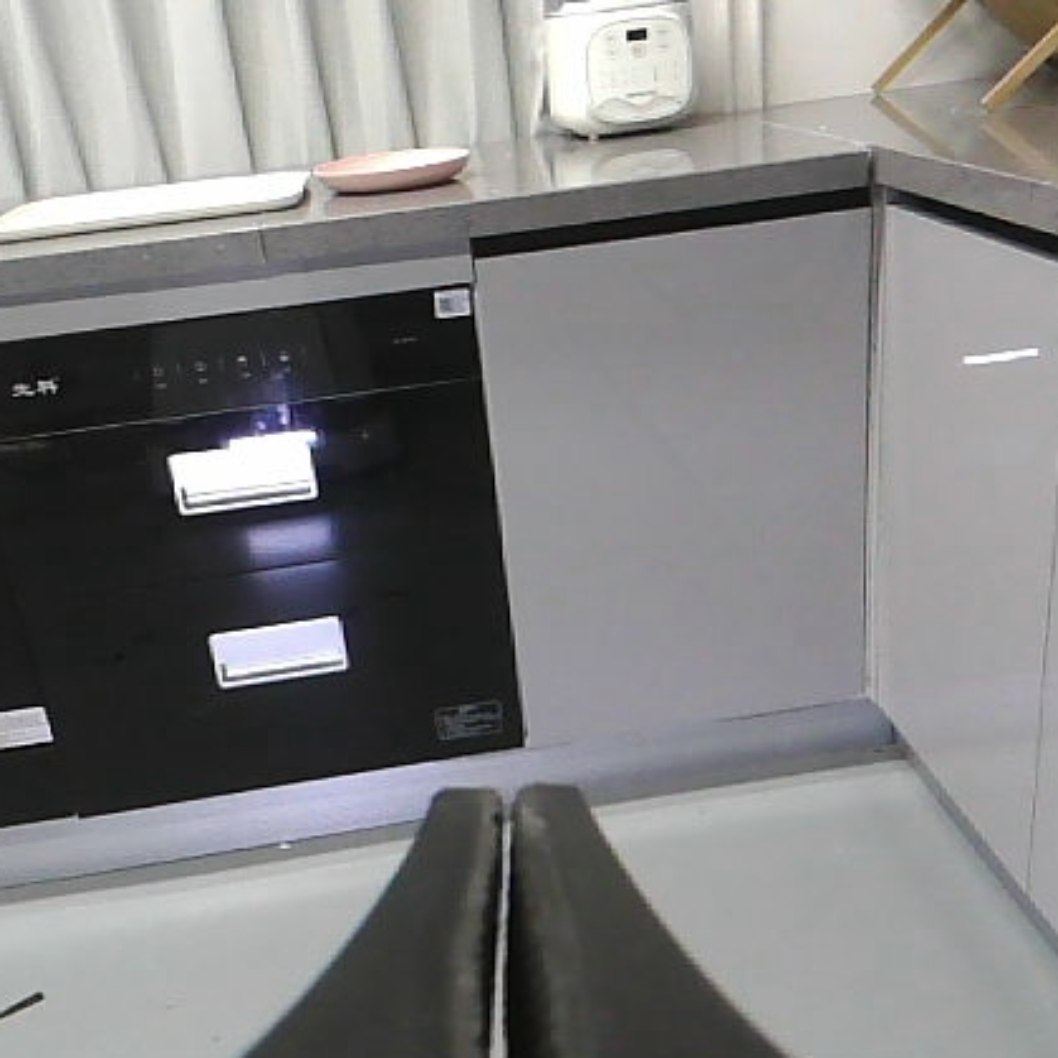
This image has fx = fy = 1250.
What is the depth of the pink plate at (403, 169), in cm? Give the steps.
Physical size ~ 17.7 cm
Opposite edges: (320, 179), (465, 162)
Size in pixels = sqrt((465 - 320)**2 + (179 - 162)**2) = 146 px
Distance = focal length * physical size / size in pixels = 1250 * 17.7 / 146 = 151.5 cm
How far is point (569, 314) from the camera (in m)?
1.445
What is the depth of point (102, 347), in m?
1.403
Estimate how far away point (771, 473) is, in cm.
155.7
